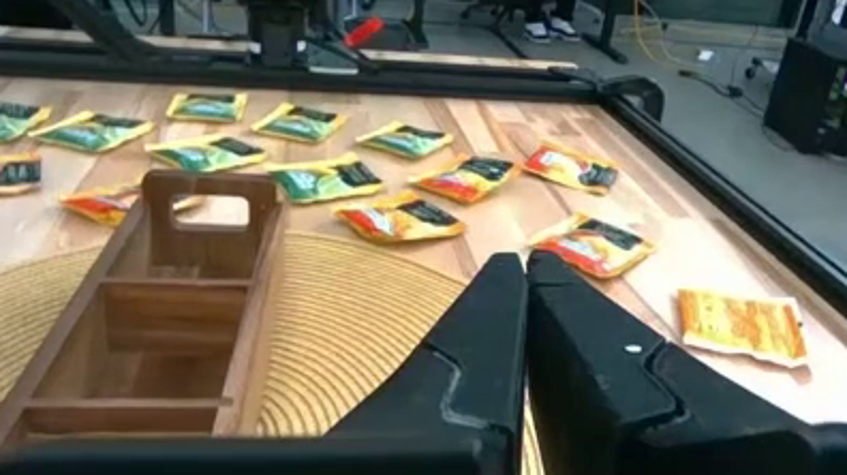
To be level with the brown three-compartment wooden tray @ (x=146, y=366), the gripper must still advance 0.170 m.
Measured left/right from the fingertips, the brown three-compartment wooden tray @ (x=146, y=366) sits 0.159 m left.
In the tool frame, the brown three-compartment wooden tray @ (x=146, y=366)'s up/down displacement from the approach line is 0.136 m down.
